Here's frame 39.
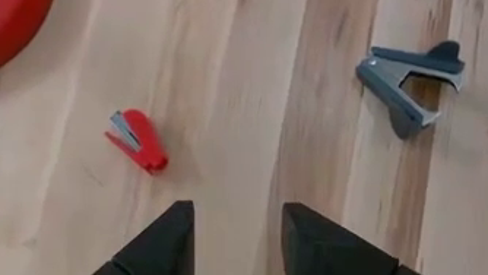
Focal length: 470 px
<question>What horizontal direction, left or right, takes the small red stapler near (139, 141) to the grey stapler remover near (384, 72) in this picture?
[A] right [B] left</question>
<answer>A</answer>
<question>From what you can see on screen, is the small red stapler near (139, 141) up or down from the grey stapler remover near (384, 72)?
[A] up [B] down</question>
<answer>B</answer>
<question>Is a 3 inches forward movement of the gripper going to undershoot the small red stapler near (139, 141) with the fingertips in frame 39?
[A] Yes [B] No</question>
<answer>A</answer>
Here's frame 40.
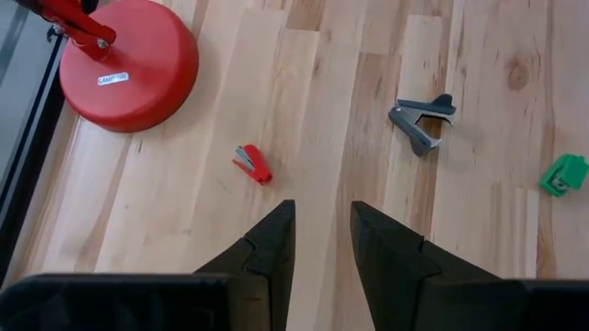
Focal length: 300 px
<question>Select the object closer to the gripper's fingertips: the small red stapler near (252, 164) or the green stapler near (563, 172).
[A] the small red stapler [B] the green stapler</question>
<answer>A</answer>
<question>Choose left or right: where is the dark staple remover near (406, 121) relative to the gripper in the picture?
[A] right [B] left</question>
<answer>A</answer>
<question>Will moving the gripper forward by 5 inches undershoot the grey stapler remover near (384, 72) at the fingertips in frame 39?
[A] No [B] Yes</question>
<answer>B</answer>
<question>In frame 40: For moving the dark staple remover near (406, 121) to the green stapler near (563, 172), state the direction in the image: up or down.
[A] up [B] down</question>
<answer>B</answer>
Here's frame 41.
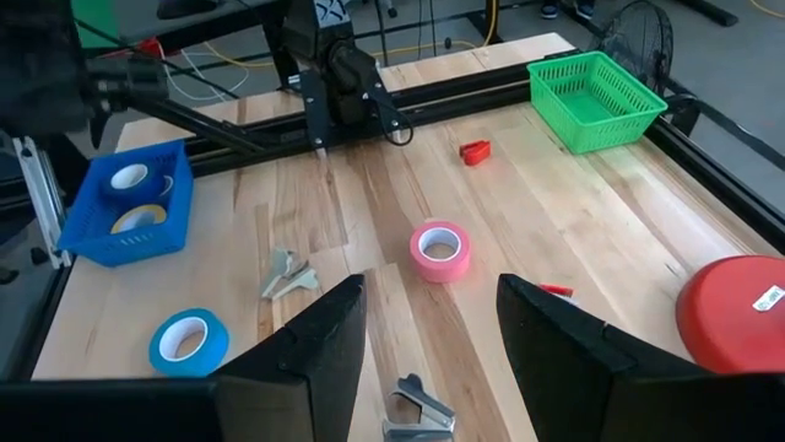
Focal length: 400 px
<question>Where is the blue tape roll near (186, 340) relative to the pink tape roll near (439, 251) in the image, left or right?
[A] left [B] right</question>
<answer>A</answer>
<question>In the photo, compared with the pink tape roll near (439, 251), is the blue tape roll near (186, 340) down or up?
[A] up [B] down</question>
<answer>B</answer>
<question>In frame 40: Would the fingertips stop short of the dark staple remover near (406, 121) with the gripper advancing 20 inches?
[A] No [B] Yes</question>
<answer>A</answer>
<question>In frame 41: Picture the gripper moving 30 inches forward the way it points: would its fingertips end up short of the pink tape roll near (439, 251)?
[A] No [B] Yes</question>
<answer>A</answer>
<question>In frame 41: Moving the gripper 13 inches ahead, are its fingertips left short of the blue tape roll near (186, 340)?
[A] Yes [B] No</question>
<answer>B</answer>
